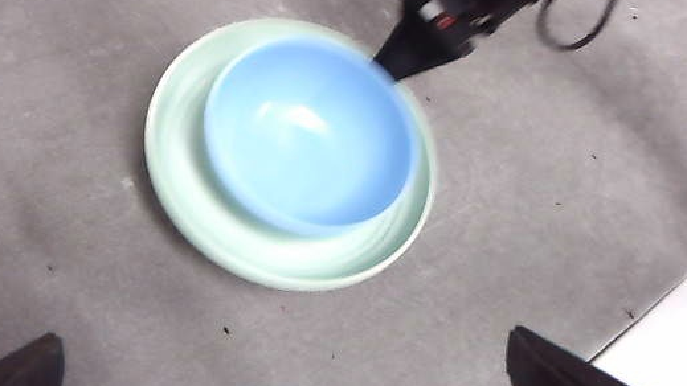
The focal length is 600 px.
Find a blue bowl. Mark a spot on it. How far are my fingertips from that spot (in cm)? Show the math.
Where the fingertips would meet: at (293, 347), depth ≈ 12.3 cm
Blue bowl: at (310, 132), depth ≈ 47.2 cm
Forward = object depth − fingertip depth = 47.2 − 12.3 = 34.9 cm
Right of the fingertips ≈ 1.6 cm
Down from the fingertips ≈ -8.5 cm
Total distance = √(forward² + right² + down²) = √(34.9² + 1.6² + (-8.5)²) = 36.0 cm
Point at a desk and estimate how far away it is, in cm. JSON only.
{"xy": [15, 82], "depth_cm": 47.5}
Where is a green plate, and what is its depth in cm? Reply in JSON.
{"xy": [184, 169], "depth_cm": 42.3}
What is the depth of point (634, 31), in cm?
69.7
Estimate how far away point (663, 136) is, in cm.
60.4
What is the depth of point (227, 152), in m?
0.431
